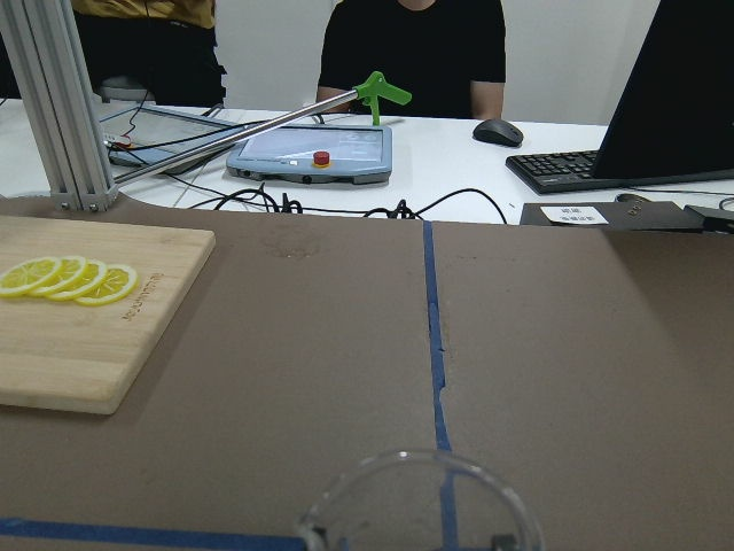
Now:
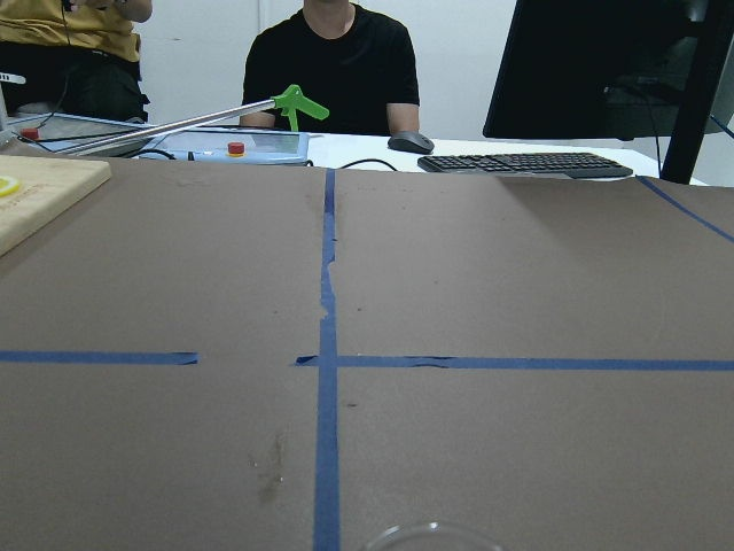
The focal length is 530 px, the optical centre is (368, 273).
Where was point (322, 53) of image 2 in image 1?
[406, 25]
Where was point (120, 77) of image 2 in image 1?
[199, 53]
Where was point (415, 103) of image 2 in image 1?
[502, 81]
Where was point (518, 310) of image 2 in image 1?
[639, 473]
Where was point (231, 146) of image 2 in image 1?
[316, 156]
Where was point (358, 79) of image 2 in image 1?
[442, 54]
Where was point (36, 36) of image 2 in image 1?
[116, 9]
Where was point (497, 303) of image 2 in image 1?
[616, 461]
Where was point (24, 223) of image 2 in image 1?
[150, 338]
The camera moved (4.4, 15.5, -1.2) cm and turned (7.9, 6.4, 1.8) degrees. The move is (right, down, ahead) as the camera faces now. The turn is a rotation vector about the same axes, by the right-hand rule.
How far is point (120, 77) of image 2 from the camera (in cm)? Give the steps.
Match in image 1: (199, 53)
Lens distortion: small
Without the rotation = (199, 53) rotated by (-7.9, -6.4, -1.8) degrees = (135, 133)
Shift in y = 133 − 77 = 56 px
Pixels from centre = 133 − 273 = -140 px
Depth = (focal length × move down − pixels from centre × move ahead) ÷ shift = (530 × 15.5 − (-140) × (-1.2)) ÷ 56 = (8215 − 168) ÷ 56 = 8047 ÷ 56 = 143.7 cm
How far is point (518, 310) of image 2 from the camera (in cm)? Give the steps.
Match in image 1: (639, 473)
Lens distortion: small
Without the rotation = (639, 473) rotated by (-7.9, -6.4, -1.8) degrees = (589, 541)
Shift in y = 541 − 310 = 231 px
Pixels from centre = 541 − 273 = 268 px
Depth = (focal length × move down − pixels from centre × move ahead) ÷ shift = (530 × 15.5 − 268 × (-1.2)) ÷ 231 = (8215 − (-321.6)) ÷ 231 = 8536.6 ÷ 231 = 37.0 cm
